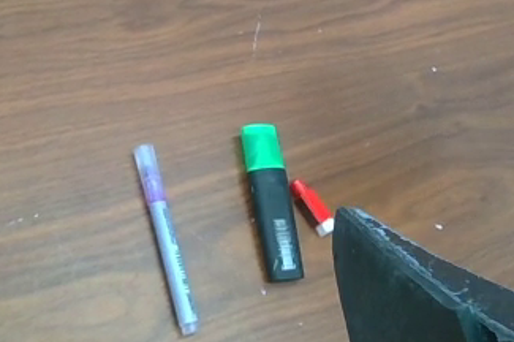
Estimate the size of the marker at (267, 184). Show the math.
Real size ≈ 10.5 cm
Endpoints: (256, 124), (287, 281)
Size in pixels = √((287 − 256)² + (281 − 124)²) = 160 px
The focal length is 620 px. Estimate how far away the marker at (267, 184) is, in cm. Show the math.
Depth = focal length × real size ÷ size in pixels = 620 × 10.5 ÷ 160 = 40.7 cm
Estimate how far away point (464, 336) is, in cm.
8.1
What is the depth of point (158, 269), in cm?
37.6
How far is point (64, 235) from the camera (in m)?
0.369
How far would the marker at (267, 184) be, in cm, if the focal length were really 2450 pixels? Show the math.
Depth = focal length × real size ÷ size in pixels = 2450 × 10.5 ÷ 160 = 160.8 cm
